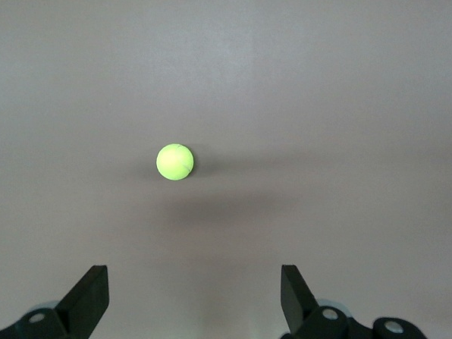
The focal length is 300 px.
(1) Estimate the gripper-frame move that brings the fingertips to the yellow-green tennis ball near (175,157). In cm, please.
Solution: left by 5.6, up by 3.7 and forward by 34.6
